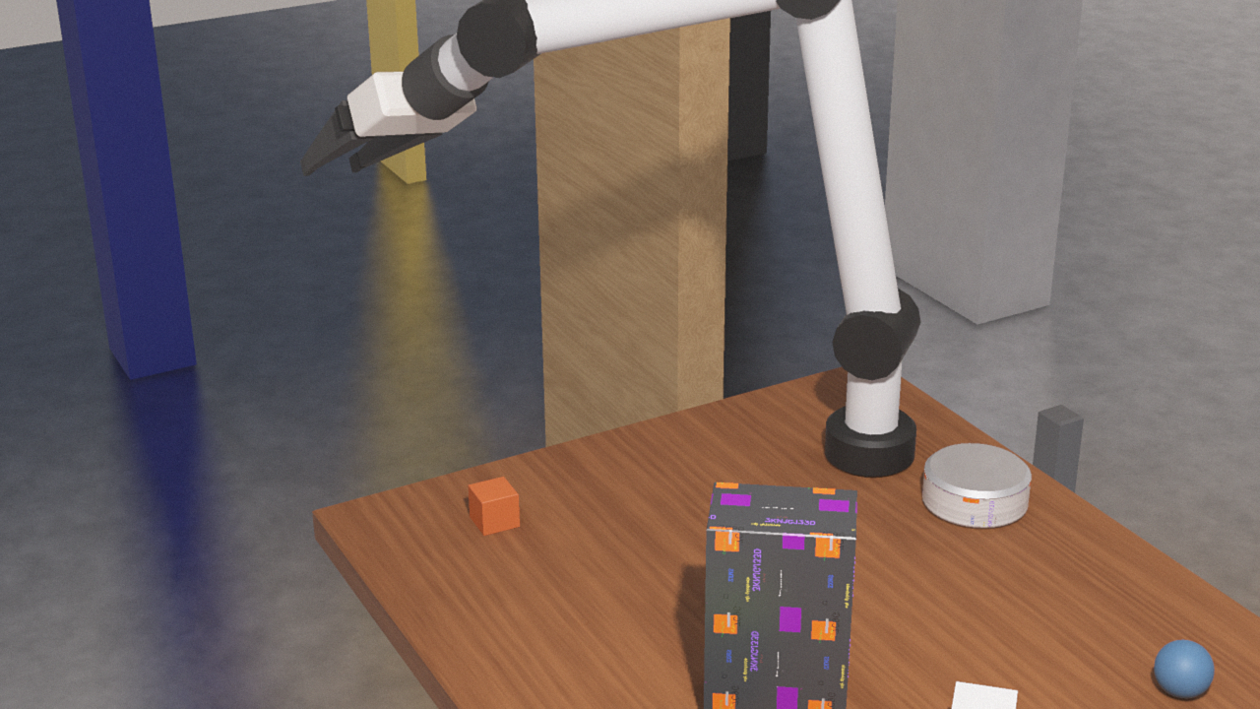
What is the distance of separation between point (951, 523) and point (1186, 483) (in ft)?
5.675

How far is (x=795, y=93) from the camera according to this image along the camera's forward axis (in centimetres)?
486.5

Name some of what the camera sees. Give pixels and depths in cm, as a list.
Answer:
- ball [1183,669]: 122.0 cm
- can [976,485]: 142.8 cm

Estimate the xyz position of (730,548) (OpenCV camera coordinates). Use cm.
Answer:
(6.4, 12.4, 114.5)

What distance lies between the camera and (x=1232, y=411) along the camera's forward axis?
10.675 feet

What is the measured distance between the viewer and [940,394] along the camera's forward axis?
10.888ft

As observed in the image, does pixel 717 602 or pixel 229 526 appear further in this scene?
pixel 229 526

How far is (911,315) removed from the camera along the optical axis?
4.856ft

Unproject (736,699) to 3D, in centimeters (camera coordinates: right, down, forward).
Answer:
(7.1, 22.9, 119.7)

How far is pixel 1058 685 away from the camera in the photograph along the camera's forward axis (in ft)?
4.118

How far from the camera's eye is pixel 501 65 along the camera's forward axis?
4.484ft

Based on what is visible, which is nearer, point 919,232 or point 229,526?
point 229,526

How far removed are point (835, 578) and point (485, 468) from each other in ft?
1.513

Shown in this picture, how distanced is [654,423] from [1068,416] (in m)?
1.248

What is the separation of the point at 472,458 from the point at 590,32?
1818 millimetres

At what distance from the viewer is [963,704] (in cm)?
116.0

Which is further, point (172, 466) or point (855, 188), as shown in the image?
point (172, 466)

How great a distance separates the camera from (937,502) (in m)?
1.442
